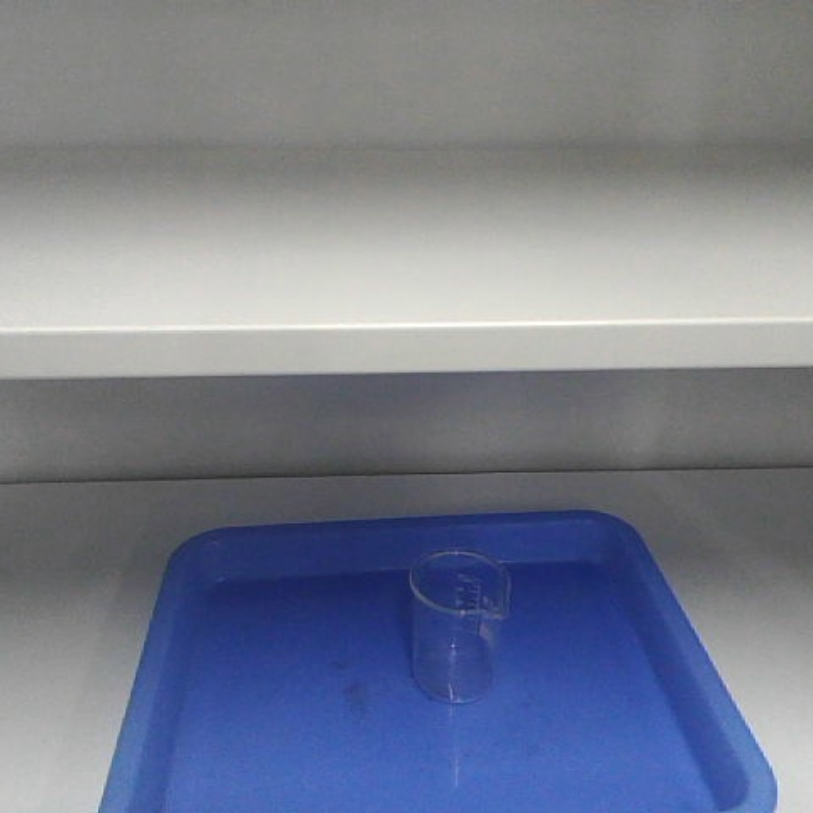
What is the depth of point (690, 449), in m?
0.747
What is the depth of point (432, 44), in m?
0.595
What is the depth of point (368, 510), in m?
0.681
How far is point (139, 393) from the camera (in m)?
0.699
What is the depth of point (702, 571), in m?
0.613
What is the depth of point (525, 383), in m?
0.713
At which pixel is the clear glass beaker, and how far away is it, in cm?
(454, 646), 52.6 cm
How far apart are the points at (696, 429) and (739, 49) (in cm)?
31.0
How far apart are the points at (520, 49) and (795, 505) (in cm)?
42.6
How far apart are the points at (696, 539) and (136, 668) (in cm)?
42.0
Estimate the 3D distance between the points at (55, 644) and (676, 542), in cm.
45.1
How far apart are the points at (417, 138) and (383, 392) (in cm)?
21.1
